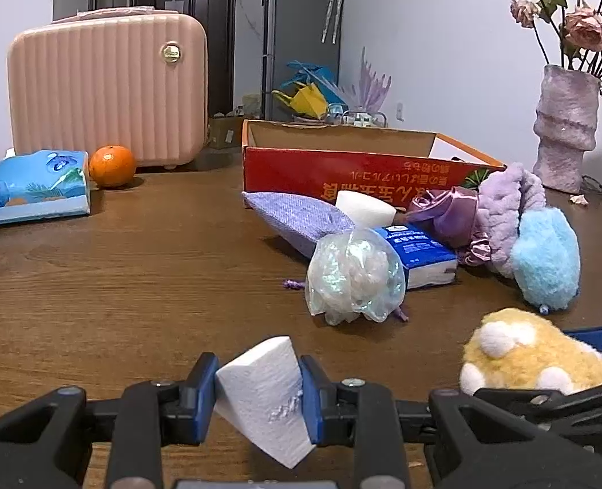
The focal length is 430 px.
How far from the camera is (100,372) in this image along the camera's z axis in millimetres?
219

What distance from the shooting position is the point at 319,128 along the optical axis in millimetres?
670

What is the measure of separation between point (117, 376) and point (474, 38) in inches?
61.79

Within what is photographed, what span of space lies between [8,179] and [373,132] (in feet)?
1.769

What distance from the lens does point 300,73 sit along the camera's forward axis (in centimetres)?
280.3

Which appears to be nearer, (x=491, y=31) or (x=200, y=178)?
(x=200, y=178)

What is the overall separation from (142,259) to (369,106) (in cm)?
231.8

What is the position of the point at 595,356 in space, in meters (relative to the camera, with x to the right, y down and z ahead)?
(0.146, 0.052, 0.168)

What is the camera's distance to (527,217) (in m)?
0.318

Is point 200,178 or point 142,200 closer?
point 142,200

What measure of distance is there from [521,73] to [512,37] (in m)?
0.132

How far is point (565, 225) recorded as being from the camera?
322 mm

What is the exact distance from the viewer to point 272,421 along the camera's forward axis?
129 millimetres

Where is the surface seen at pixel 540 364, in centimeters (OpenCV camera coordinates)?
(11.2, 5.4, 17.1)

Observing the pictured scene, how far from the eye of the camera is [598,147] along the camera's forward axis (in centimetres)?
82.9

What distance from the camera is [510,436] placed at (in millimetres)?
78

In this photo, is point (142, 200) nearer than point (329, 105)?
Yes
